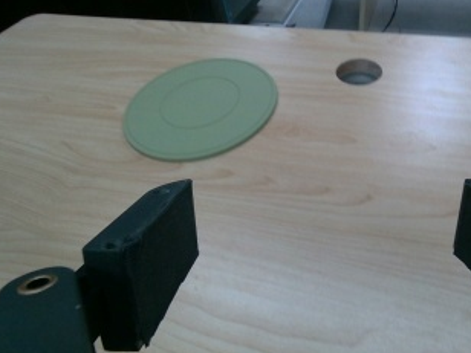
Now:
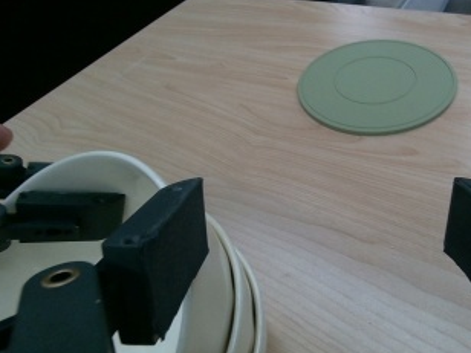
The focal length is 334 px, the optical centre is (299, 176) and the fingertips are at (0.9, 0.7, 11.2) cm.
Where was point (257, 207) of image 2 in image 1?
[65, 256]
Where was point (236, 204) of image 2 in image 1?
[41, 256]
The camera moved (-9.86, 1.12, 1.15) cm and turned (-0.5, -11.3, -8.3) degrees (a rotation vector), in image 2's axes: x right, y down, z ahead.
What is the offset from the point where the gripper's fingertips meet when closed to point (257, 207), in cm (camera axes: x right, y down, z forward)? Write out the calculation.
In image 1: (65, 256)
Lens distortion: small
Corrected for the turn = (65, 256) rotated by (0.5, 11.3, 8.3) degrees = (145, 218)
Shift in x = 145 − 257 = -112 px
Pixels from centre = 145 − 299 = -154 px
Depth = (focal length × move right − pixels from centre × move ahead) / shift = (334 × (-9.86) − (-154) × 1.15) / (-112) = (-3293.24 − (-177.1)) / (-112) = -3116.14 / (-112) = 27.8 cm
Right of the camera = (x − centre x) × depth / focal length = (257 − 299) × 27.8 / 334 = -3.5 cm
Down from the camera = (y − centre y) × depth / focal length = (207 − 176) × 27.8 / 334 = 2.6 cm
Offset = (right, down, depth) − fingertips = (-3.5, 2.6, 27.8) − (0.9, 0.7, 11.2) = (-4.4, 1.9, 16.6) cm
Is that point where the fingertips would close? no
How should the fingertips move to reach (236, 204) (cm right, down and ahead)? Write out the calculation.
In image 1: (41, 256)
Lens distortion: small
Corrected for the turn = (41, 256) rotated by (0.5, 11.3, 8.3) degrees = (126, 215)
Shift in x = 126 − 236 = -110 px
Pixels from centre = 126 − 299 = -173 px
Depth = (focal length × move right − pixels from centre × move ahead) / shift = (334 × (-9.86) − (-173) × 1.15) / (-110) = (-3293.24 − (-198.95)) / (-110) = -3094.29 / (-110) = 28.1 cm
Right of the camera = (x − centre x) × depth / focal length = (236 − 299) × 28.1 / 334 = -5.3 cm
Down from the camera = (y − centre y) × depth / focal length = (204 − 176) × 28.1 / 334 = 2.4 cm
Offset = (right, down, depth) − fingertips = (-5.3, 2.4, 28.1) − (0.9, 0.7, 11.2) = (-6.2, 1.7, 16.9) cm
Is that point where the fingertips would close? no
